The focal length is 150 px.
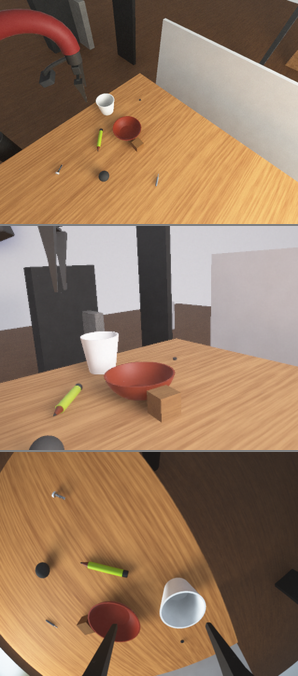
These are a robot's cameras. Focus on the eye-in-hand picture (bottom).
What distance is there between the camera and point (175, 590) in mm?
239

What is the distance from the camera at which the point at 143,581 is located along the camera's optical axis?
0.31m

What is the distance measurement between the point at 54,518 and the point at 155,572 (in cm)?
26.1

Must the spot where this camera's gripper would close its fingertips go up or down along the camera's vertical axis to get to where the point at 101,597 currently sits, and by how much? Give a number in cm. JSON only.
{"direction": "down", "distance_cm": 2.3}

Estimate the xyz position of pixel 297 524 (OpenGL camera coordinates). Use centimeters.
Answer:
(136.7, 36.7, -79.8)

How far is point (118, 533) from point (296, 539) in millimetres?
1559

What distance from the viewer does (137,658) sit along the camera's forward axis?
406 mm

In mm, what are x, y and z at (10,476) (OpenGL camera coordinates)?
(-398, 253, -225)

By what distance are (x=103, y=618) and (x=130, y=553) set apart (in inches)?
7.29

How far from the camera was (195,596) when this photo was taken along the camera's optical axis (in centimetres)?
27.3

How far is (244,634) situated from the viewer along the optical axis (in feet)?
3.92

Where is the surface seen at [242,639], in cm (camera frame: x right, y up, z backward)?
(103.2, -83.1, -122.4)

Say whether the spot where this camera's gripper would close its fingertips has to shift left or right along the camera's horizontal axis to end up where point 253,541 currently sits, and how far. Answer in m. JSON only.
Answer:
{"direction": "right", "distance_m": 0.774}

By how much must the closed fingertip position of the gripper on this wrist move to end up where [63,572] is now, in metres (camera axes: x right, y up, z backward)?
(-0.222, 0.035, -0.190)

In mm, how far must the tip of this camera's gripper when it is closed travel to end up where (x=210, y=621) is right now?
286

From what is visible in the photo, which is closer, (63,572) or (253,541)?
(63,572)

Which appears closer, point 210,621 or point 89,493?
point 89,493

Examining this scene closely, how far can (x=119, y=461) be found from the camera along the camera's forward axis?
0.759ft

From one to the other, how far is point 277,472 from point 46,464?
1458mm

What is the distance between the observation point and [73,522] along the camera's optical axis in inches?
10.77

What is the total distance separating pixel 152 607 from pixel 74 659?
42.4cm

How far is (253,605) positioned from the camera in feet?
3.52

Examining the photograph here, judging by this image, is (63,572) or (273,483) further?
(273,483)

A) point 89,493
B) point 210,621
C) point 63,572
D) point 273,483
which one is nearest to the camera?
point 89,493

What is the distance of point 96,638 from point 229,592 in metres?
1.03

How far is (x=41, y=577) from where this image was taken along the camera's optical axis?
11.01 inches

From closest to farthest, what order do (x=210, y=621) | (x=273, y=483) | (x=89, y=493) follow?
(x=89, y=493) < (x=210, y=621) < (x=273, y=483)
